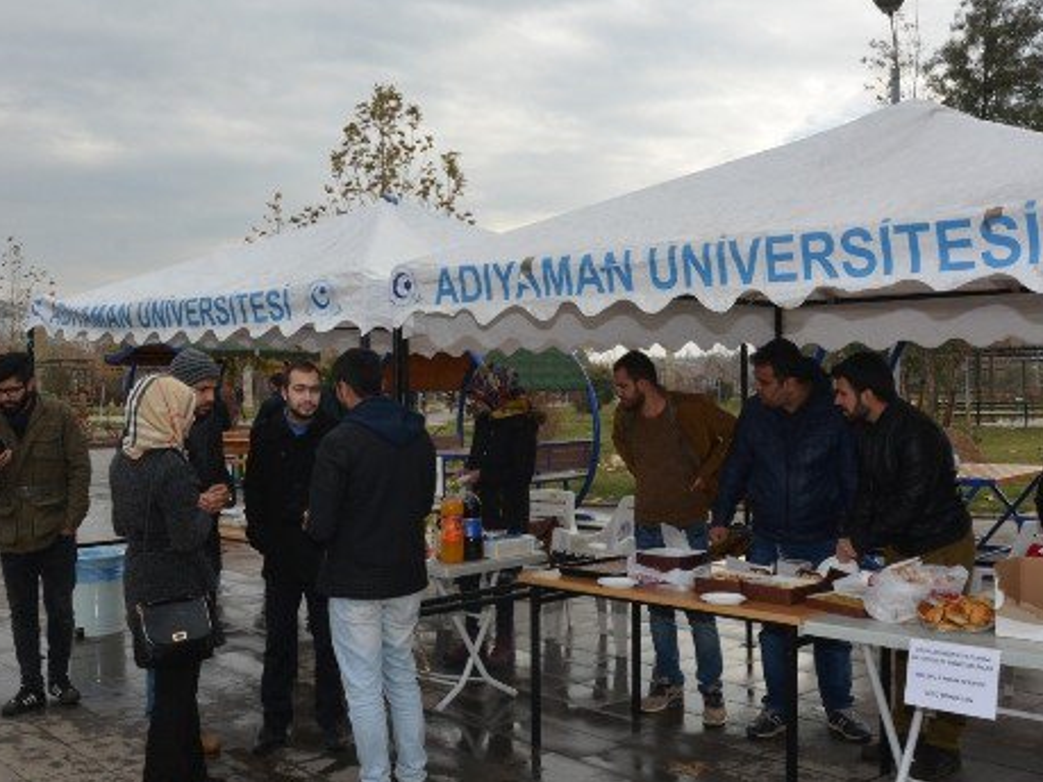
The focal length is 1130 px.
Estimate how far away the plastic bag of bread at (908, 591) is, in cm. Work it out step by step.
Edges: (862, 601), (968, 577)
Real span ≈ 38.0 cm
Span in the image = √((968 − 862)² + (601 − 577)²) = 109 px
Distance = focal length × real span / span in the image = 1130 × 38.0 / 109 = 393.9 cm
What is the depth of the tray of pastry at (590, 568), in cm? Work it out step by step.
Edges: (552, 566), (627, 566)
Real span ≈ 33.7 cm
Span in the image = 627 − 552 = 75 px
Distance = focal length × real span / span in the image = 1130 × 33.7 / 75 = 507.7 cm
